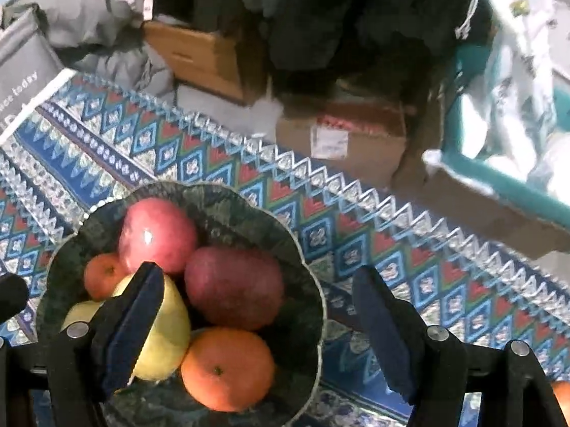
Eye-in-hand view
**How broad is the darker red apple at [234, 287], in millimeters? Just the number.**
71

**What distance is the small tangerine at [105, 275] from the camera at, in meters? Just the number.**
0.236

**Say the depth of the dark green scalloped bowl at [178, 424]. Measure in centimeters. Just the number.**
20.2

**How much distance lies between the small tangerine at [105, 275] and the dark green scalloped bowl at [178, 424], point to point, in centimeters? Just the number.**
14.4

